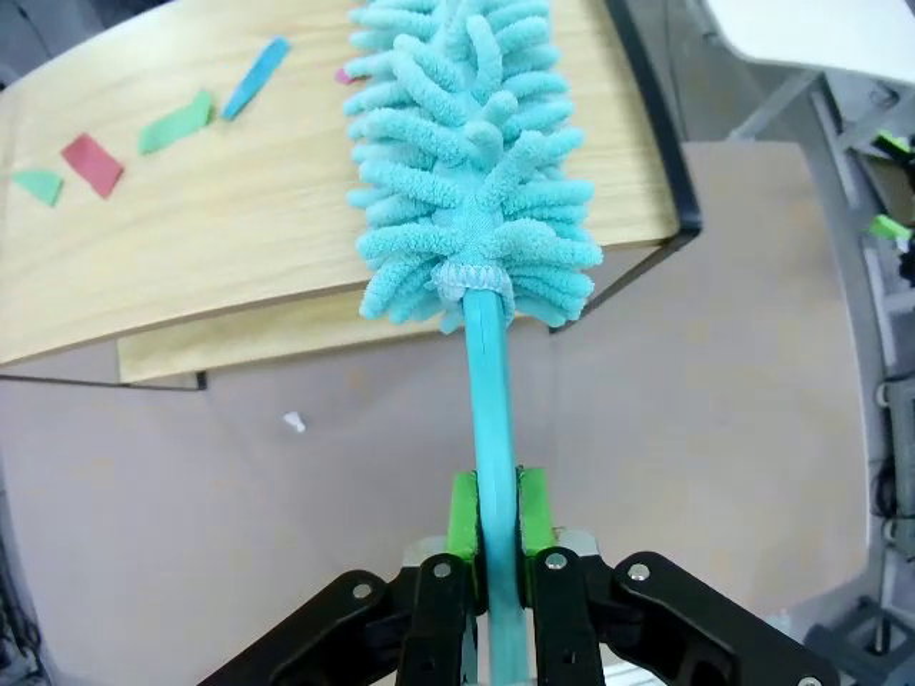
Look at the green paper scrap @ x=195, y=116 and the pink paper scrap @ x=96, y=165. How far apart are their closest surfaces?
approximately 1.3 centimeters
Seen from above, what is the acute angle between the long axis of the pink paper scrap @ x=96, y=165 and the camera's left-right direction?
approximately 38°
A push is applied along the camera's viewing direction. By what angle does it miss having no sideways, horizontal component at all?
approximately 5°
